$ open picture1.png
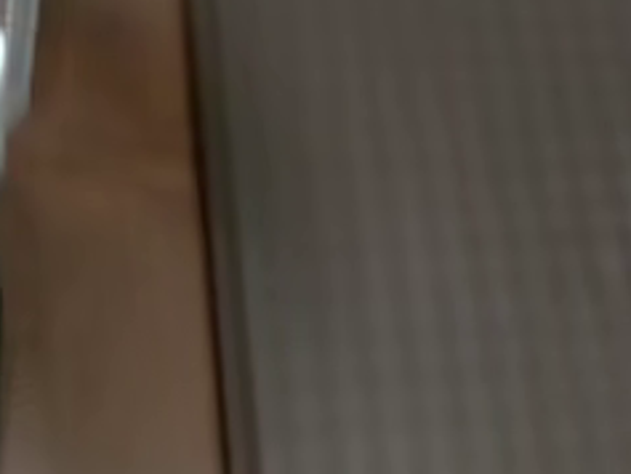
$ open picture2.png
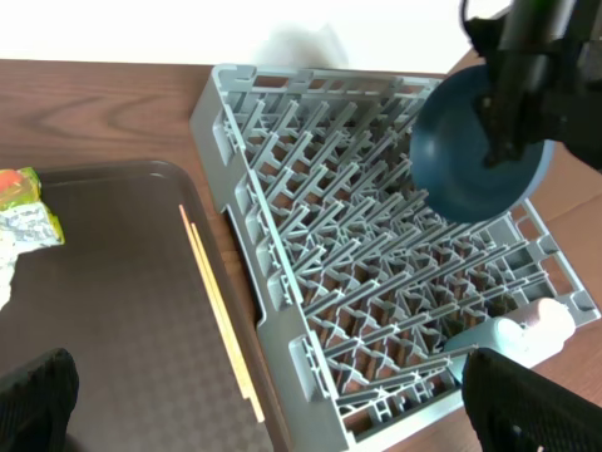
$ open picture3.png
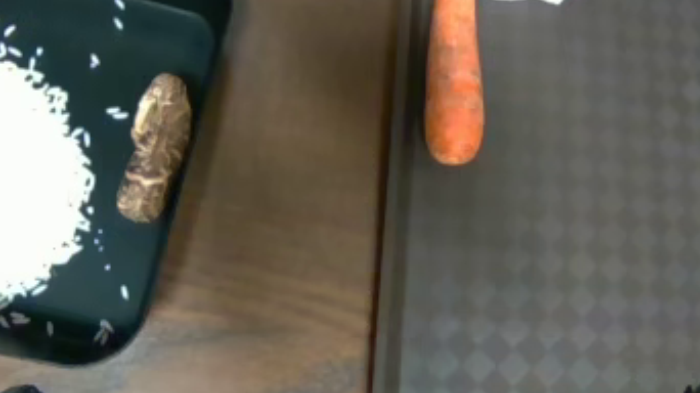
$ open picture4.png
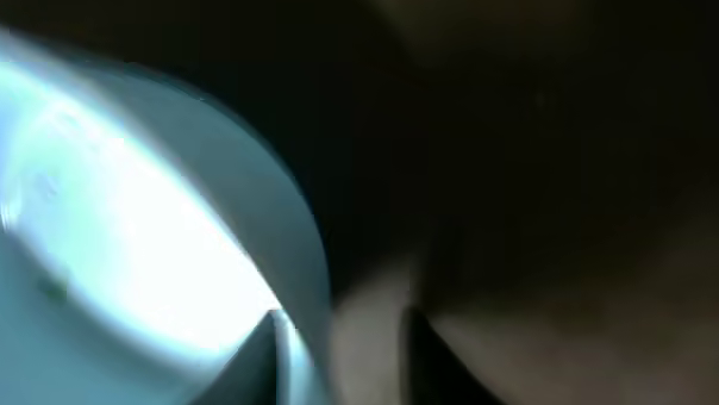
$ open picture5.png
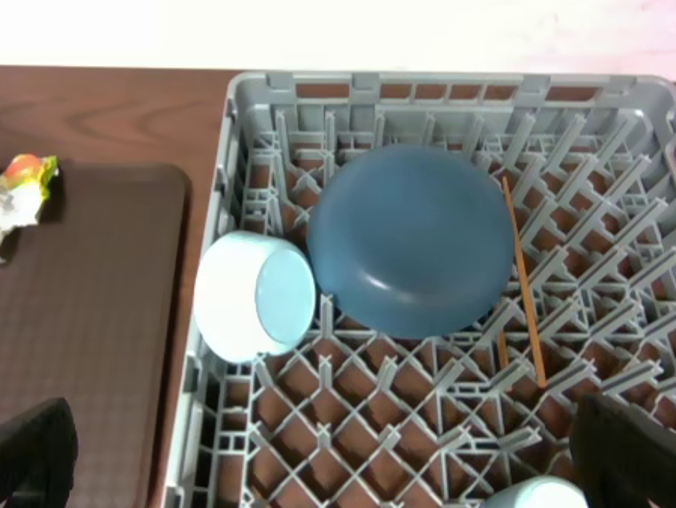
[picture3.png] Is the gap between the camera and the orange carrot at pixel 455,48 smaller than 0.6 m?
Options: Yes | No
Yes
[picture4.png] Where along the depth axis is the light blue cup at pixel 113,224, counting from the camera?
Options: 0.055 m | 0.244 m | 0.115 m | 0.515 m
0.115 m
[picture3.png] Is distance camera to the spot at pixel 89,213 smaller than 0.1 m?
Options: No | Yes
No
